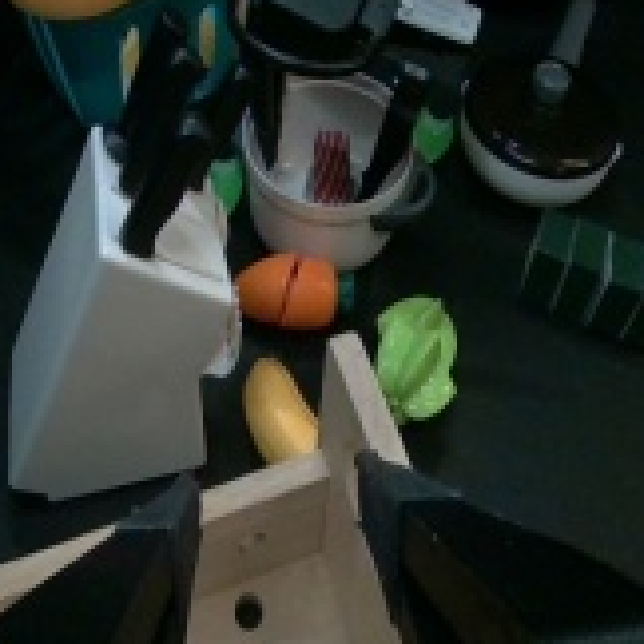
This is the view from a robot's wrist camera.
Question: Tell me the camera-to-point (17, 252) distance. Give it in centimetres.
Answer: Around 42.7 cm

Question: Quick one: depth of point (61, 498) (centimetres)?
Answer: Around 33.8 cm

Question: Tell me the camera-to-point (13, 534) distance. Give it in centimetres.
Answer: Around 32.1 cm

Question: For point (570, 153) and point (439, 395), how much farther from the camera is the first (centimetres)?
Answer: Around 8.5 cm

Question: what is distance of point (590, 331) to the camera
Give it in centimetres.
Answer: Around 40.8 cm

